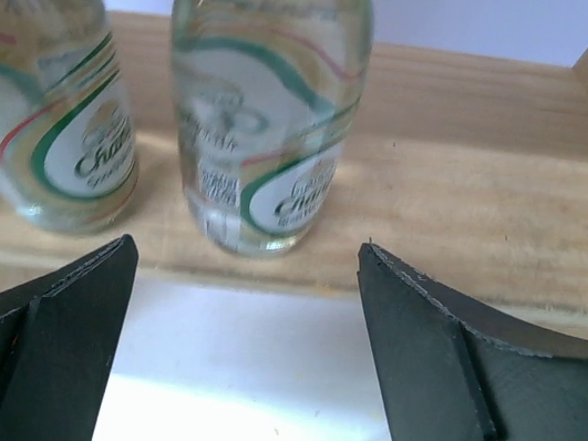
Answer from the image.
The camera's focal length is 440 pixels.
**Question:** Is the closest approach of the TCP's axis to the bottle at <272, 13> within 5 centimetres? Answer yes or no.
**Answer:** no

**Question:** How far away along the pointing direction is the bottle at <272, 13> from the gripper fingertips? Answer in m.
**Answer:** Looks like 0.029 metres.

